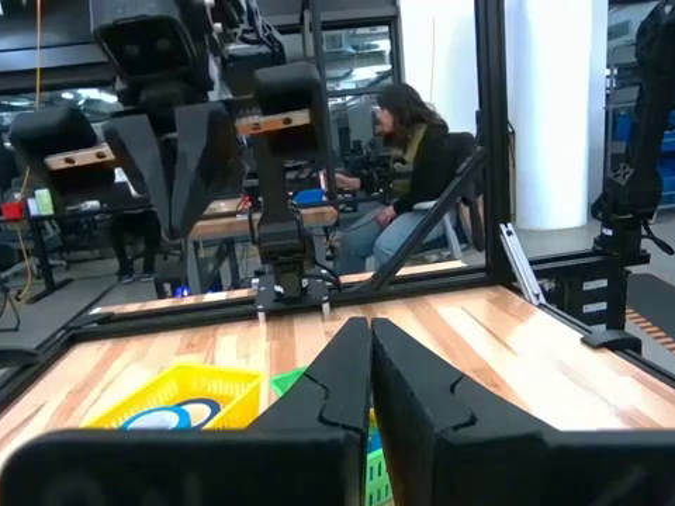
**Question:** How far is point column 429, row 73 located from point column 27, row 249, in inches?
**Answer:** They're about 156.5 in apart.

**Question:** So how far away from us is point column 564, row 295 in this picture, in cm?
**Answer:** The depth is 81.3 cm.

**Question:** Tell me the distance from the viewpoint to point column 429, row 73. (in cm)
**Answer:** 426.2 cm, roughly.

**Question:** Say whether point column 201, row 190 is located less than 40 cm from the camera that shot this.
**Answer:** Yes.

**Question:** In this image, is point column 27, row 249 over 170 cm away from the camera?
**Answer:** Yes.

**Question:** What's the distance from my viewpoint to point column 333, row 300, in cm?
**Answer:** Somewhere near 77.0 cm.

